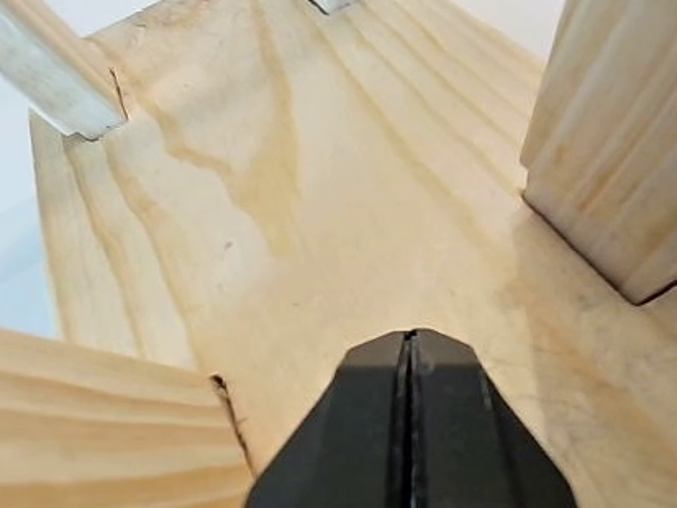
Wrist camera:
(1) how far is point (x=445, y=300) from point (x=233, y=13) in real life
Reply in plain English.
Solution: Just about 167 mm.
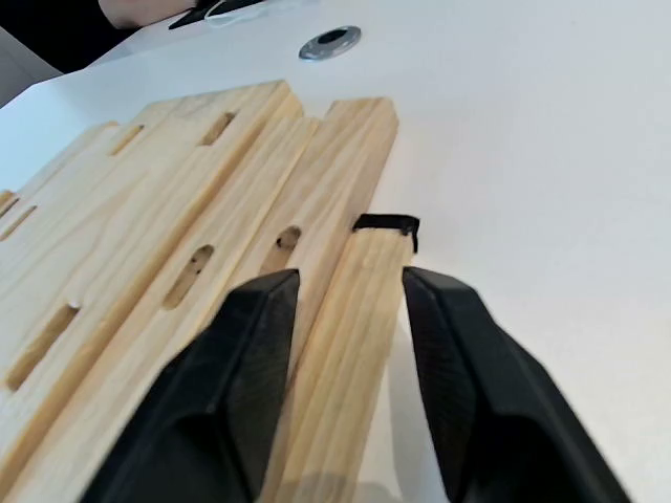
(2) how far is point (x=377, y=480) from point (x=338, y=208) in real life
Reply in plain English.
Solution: Just about 91 mm.
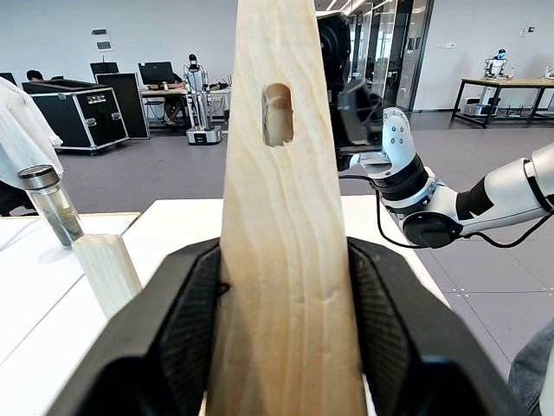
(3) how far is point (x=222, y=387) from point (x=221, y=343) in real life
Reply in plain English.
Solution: Just about 11 mm.
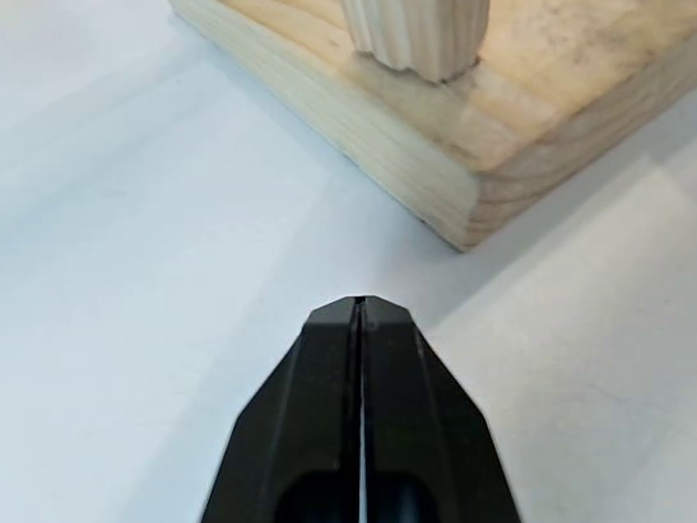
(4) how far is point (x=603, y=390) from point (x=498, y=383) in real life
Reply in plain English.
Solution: Just about 24 mm.
